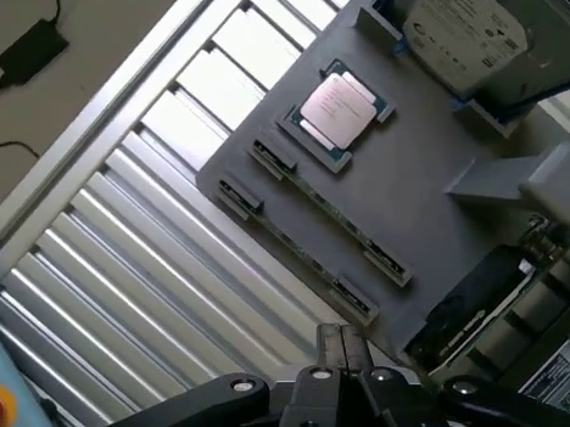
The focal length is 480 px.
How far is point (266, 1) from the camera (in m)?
0.353
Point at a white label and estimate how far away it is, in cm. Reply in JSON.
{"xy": [458, 29], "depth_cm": 26.4}
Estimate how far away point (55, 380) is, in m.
0.364
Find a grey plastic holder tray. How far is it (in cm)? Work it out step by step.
Position in the image: (353, 218)
Edge pixels: (294, 273), (453, 98)
Apparent size = sqrt((453 - 294)^2 + (273 - 98)^2) = 236 px
Physical size: about 17.2 cm
Depth = focal length * physical size / apparent size = 480 * 17.2 / 236 = 35.0 cm
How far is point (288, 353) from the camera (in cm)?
36.1
